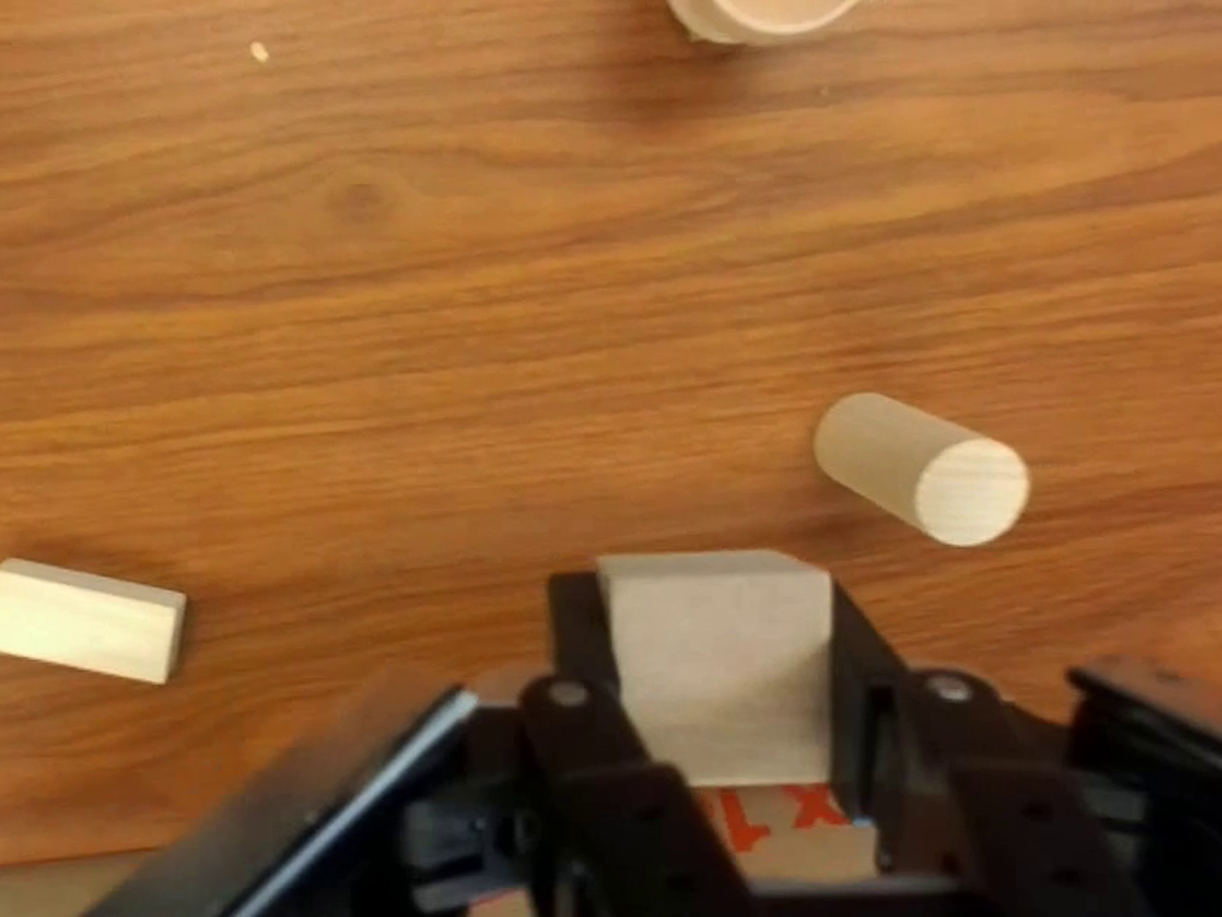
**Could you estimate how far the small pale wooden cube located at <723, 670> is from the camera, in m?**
About 0.157 meters.

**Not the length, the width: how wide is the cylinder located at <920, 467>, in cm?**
Somewhere near 3.2 centimeters.

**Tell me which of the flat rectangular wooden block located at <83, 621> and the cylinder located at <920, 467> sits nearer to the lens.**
Closer: the cylinder

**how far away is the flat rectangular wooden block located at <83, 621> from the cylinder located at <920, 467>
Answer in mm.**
Straight line: 273 millimeters.

